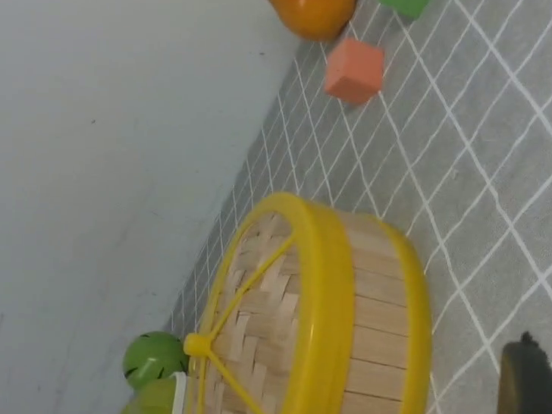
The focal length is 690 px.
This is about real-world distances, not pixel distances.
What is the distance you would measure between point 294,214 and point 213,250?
53.7cm

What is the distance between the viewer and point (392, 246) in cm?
43.8

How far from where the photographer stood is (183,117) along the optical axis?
888 mm

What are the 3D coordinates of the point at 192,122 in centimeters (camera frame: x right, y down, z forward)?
(-10.5, -10.7, 89.2)

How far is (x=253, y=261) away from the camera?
1.522 ft

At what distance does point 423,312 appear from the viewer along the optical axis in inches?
16.03

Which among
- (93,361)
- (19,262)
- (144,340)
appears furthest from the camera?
(93,361)

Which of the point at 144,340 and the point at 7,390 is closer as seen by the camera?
the point at 144,340

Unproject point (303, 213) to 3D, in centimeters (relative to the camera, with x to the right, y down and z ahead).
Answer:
(1.7, 0.4, 43.1)

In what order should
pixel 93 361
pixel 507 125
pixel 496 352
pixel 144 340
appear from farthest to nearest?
pixel 93 361 > pixel 144 340 > pixel 507 125 > pixel 496 352

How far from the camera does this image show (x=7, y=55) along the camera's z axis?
0.822 meters

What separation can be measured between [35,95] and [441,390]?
0.650m

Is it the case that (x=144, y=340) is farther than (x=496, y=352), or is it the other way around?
(x=144, y=340)

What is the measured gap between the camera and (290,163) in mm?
742

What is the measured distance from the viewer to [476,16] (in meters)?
0.452

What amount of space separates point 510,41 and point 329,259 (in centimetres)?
17.1

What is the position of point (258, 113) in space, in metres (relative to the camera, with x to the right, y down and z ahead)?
(-0.022, -0.120, 0.890)

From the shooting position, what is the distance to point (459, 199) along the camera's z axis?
16.30 inches

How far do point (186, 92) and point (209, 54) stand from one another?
5.9 centimetres

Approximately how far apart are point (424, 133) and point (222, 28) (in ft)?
1.338

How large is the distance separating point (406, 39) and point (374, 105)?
2.35 inches

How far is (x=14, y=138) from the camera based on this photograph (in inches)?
34.98

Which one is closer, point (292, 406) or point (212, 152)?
point (292, 406)
